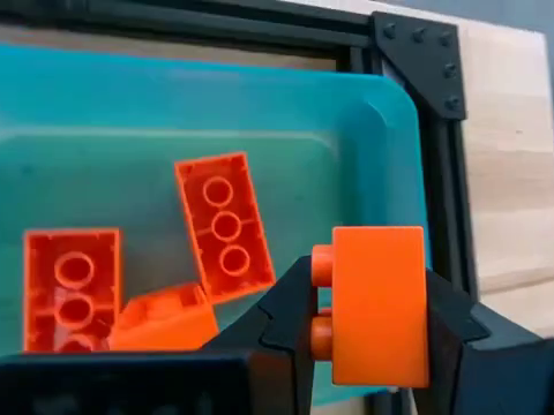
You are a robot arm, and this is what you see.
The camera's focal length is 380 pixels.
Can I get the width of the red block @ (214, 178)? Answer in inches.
1.2 inches

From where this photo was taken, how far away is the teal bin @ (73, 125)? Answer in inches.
6.8 inches

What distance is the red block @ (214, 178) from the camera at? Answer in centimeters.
16.8 centimeters

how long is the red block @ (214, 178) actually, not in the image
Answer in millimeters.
62 millimeters

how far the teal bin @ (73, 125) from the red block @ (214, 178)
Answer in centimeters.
7.2 centimeters

